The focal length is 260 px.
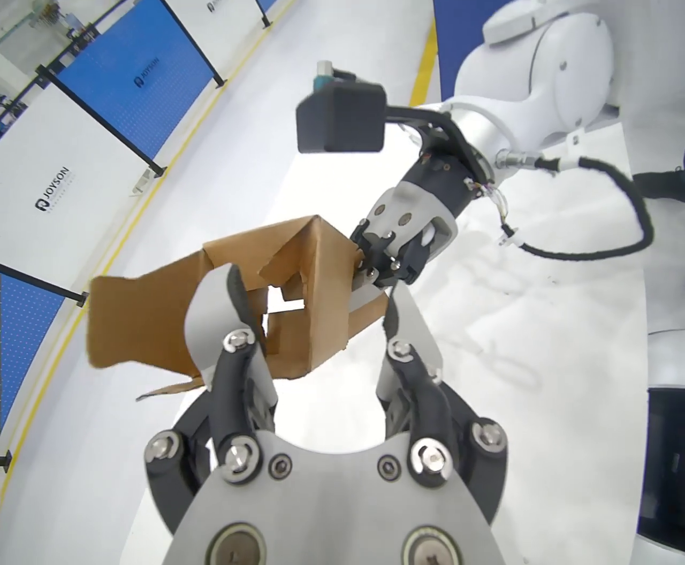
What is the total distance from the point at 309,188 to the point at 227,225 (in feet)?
4.464

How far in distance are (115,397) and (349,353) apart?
178.0 centimetres

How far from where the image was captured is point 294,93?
82.35 inches

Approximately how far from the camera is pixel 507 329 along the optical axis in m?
0.303

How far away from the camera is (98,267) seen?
211.3cm

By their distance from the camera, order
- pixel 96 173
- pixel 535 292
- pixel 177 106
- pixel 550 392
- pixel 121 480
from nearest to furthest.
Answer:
1. pixel 550 392
2. pixel 535 292
3. pixel 121 480
4. pixel 96 173
5. pixel 177 106

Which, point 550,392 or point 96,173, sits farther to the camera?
point 96,173

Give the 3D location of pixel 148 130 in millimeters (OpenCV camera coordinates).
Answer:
(-1738, -1490, 2310)

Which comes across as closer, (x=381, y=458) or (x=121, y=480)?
(x=381, y=458)

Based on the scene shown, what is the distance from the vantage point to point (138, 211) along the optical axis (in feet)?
7.588

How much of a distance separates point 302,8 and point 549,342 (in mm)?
4518

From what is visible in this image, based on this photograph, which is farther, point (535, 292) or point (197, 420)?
point (535, 292)

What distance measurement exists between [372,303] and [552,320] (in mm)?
228

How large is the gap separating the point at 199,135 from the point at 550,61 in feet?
10.064

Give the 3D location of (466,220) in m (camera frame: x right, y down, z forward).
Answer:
(0.201, -0.101, 0.379)

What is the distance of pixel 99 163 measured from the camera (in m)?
2.025

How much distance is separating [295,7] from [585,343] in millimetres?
4735

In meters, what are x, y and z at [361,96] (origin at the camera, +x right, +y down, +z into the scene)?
(0.014, -0.092, 0.120)

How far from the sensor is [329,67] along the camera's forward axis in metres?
0.152

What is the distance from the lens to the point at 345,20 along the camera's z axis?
2327 mm

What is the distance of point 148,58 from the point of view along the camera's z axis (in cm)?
217.8

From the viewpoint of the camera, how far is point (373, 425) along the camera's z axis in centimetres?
31.4

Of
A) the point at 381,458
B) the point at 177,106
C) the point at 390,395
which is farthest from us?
the point at 177,106
